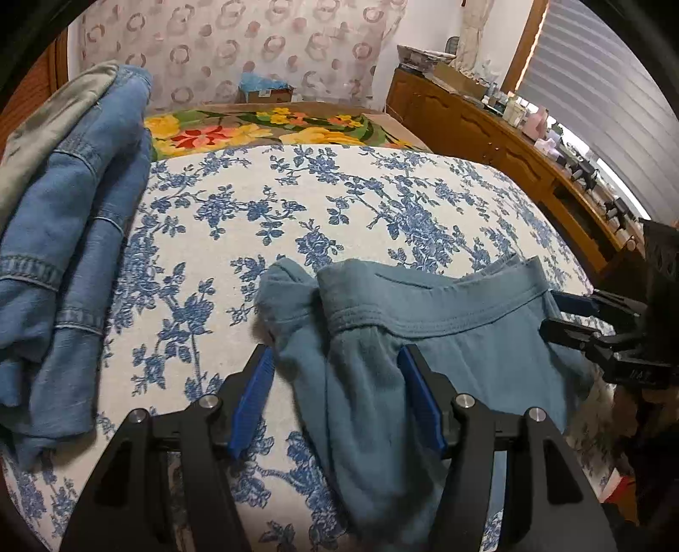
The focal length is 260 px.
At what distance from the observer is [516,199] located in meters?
0.308

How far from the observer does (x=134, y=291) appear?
0.125 metres

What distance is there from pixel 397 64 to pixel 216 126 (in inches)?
63.41

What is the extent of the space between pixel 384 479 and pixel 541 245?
1.049 feet

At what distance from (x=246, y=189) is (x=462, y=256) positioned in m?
0.186

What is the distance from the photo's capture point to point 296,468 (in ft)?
0.314

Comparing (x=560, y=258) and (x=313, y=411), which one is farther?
(x=560, y=258)

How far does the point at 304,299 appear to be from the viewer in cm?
11.9

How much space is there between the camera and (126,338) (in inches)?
4.26

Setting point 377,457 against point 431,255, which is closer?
point 377,457

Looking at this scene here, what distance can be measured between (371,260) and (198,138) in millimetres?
927

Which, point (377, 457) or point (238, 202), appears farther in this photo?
point (238, 202)

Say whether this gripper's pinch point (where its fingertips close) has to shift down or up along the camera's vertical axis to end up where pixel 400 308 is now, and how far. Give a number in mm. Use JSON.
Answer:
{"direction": "up", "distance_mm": 22}

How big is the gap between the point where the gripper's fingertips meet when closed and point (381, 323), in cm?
3.8

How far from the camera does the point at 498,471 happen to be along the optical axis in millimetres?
91

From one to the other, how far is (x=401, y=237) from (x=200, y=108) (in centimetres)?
120.2

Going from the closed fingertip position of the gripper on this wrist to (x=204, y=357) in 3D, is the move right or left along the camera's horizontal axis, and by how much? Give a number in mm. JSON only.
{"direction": "left", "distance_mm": 67}

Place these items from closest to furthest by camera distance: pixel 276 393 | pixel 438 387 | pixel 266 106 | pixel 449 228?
pixel 438 387, pixel 276 393, pixel 449 228, pixel 266 106

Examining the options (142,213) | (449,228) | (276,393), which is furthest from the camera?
(449,228)

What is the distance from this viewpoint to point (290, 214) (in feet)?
0.609

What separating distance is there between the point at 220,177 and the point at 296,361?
175 mm

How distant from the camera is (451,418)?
0.069 metres

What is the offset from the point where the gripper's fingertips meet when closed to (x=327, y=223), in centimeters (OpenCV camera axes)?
(-0.7, -7.8, 5.7)

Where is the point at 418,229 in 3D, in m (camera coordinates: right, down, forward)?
(0.067, -0.044, 0.206)

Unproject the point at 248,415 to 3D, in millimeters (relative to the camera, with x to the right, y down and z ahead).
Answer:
(-30, 45, 76)

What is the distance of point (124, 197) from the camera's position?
0.440 feet

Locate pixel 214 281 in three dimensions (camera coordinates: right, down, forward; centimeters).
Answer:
(-7.3, -0.1, 14.2)
